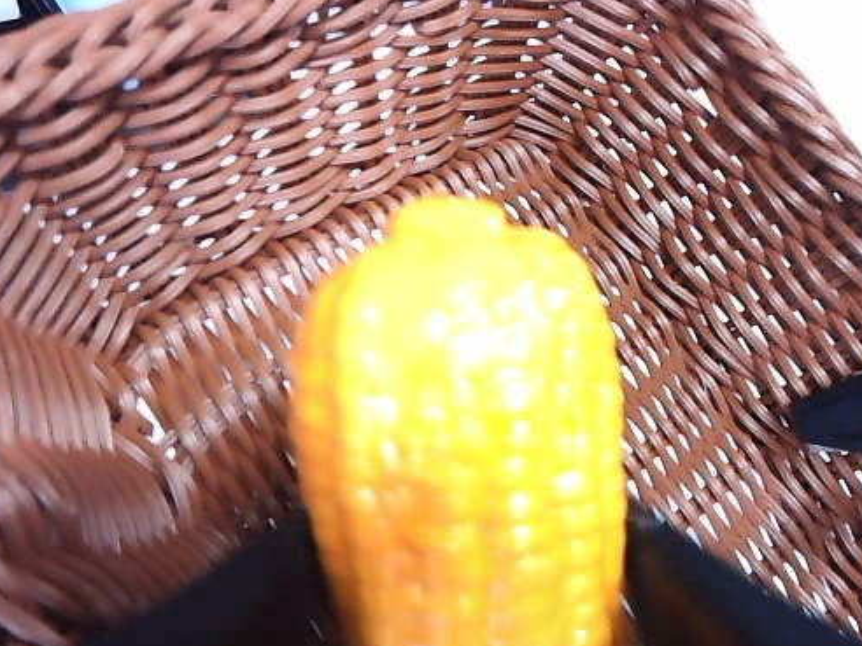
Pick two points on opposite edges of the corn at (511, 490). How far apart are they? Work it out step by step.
Physical span ≈ 4.5 cm
Opposite edges: (306, 497), (623, 487)
Span in the image = √((623 − 306)² + (497 − 487)²) = 317 px
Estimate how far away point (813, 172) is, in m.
0.218
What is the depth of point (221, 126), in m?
0.203
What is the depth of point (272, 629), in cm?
10.9
